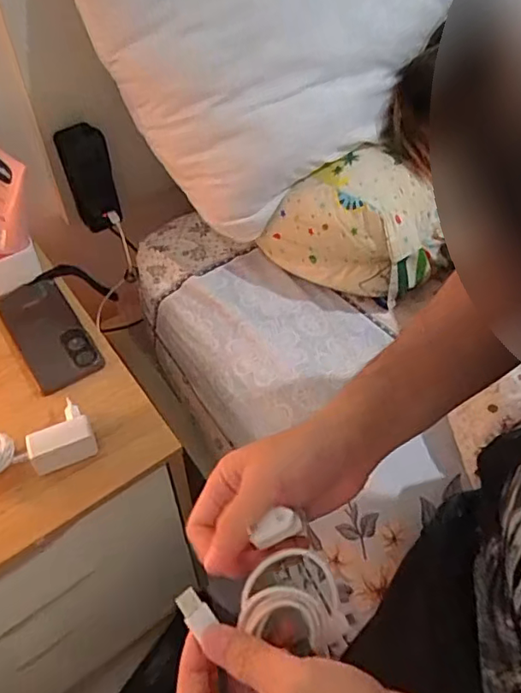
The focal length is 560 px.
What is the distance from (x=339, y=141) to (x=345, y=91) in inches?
2.30

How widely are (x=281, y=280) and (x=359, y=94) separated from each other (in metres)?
0.257

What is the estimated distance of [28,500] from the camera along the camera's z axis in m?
0.572

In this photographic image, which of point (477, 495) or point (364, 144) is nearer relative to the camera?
point (477, 495)

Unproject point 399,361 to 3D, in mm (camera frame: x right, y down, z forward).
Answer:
(105, 11, 418)

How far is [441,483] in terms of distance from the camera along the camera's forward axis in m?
0.626

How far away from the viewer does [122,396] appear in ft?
2.110

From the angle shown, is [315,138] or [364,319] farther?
[364,319]

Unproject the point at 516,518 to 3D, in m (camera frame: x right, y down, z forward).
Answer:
(0.185, 0.124, 0.407)

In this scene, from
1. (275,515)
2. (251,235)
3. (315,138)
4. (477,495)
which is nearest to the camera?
(275,515)

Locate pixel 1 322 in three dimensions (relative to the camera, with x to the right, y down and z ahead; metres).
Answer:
(-0.311, -0.030, 0.682)

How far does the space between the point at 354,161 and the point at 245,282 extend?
21.3 cm

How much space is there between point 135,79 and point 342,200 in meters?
0.276

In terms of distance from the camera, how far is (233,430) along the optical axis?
70.8 cm

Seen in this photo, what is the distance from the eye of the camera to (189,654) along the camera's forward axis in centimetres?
33.9

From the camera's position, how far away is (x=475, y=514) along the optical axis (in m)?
0.536

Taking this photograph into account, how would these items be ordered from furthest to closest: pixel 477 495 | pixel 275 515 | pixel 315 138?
pixel 315 138 → pixel 477 495 → pixel 275 515

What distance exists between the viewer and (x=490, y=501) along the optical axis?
0.541 m

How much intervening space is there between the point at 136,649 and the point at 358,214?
79.9 cm

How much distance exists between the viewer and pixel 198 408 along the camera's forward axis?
77.1 centimetres

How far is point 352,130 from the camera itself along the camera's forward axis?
2.193 ft

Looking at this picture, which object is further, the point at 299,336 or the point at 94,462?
the point at 299,336

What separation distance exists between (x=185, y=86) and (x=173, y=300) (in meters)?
0.274
